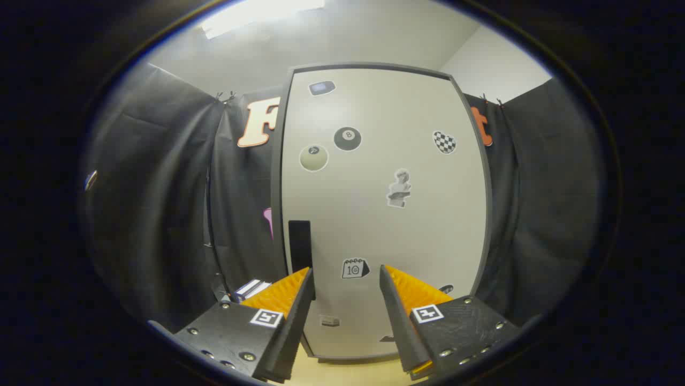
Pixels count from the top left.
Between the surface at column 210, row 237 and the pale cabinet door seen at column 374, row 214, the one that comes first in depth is the pale cabinet door seen at column 374, row 214.
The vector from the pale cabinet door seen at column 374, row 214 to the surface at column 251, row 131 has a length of 30.8 inches.
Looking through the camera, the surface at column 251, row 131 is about 27.3 inches away.
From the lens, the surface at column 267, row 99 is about 27.7 inches away.
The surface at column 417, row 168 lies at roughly 9.7 inches from the camera.
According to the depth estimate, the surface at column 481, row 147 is 9.6 inches from the camera.
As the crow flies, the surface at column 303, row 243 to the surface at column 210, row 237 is 30.0 inches.
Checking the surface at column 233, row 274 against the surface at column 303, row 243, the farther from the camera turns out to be the surface at column 233, row 274.
